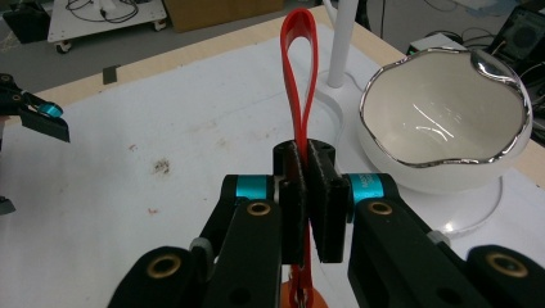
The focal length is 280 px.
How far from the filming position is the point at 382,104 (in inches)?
11.44

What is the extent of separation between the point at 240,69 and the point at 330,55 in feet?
0.46

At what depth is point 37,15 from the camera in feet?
5.57

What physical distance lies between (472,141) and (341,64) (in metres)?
0.17

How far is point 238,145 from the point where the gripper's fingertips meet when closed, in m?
0.23

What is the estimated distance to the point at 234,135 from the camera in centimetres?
34.3

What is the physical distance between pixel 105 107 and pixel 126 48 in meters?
1.54

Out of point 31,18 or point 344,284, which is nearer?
point 344,284

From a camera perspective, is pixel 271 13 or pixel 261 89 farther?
pixel 271 13

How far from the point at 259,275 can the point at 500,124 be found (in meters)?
0.27

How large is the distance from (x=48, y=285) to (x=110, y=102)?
0.797ft

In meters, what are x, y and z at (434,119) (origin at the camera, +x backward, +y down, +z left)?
(-0.291, -0.035, -0.170)

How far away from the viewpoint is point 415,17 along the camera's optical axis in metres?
1.80

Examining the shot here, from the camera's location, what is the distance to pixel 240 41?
506 mm

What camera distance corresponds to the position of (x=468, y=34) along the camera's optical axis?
165.3 cm

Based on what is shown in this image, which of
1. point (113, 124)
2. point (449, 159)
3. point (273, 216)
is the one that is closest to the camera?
point (273, 216)

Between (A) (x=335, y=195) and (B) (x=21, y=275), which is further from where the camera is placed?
(B) (x=21, y=275)

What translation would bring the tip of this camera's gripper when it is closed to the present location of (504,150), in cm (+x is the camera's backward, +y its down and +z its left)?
(-8.5, -0.9, -15.7)

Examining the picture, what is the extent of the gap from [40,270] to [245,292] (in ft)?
0.99

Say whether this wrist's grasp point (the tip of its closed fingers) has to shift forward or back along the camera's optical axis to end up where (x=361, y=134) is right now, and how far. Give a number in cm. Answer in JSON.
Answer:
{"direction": "forward", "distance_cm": 14.9}

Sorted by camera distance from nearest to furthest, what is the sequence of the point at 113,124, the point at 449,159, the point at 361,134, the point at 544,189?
1. the point at 449,159
2. the point at 361,134
3. the point at 544,189
4. the point at 113,124

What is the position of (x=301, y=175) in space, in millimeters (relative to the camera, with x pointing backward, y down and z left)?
(-87, 7, -9)

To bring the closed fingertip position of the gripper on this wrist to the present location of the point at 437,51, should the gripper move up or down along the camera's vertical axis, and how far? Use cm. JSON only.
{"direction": "up", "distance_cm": 10.2}

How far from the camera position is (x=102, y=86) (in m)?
0.44

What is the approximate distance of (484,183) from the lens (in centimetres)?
22.3

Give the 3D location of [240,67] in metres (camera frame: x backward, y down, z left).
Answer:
(-0.430, -0.133, 0.048)

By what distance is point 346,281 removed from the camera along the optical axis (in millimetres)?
235
